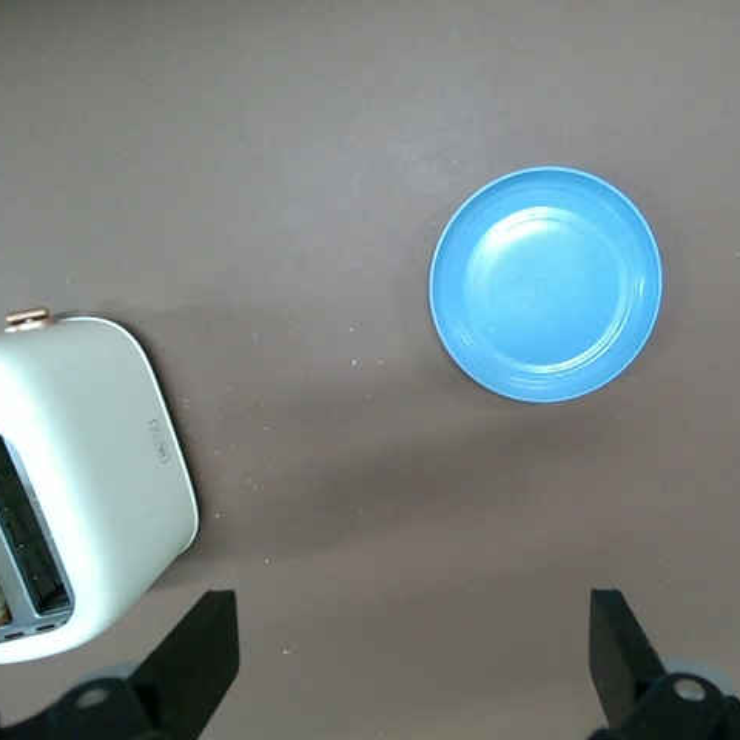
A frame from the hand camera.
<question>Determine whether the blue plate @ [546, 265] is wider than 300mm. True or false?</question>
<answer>false</answer>
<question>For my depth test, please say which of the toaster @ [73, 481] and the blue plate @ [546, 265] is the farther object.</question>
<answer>The blue plate is farther.</answer>
